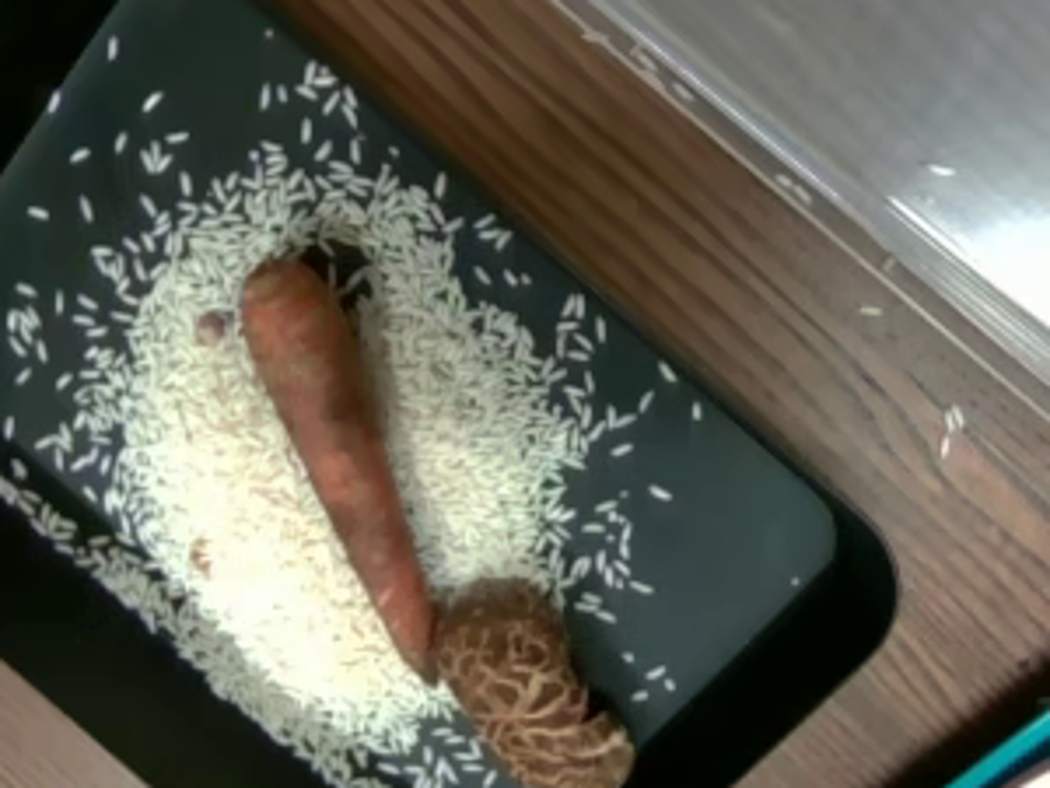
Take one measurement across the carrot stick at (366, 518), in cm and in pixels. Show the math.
Real span ≈ 12.2 cm
Opposite edges: (271, 265), (425, 675)
Span in pixels = √((425 - 271)² + (675 - 265)²) = 438 px
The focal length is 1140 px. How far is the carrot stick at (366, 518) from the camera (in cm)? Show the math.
Depth = focal length × real span / span in pixels = 1140 × 12.2 / 438 = 31.8 cm
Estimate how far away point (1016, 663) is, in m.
0.31
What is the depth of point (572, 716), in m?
0.31
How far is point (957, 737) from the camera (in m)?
0.32
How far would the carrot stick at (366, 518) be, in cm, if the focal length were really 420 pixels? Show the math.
Depth = focal length × real span / span in pixels = 420 × 12.2 / 438 = 11.7 cm
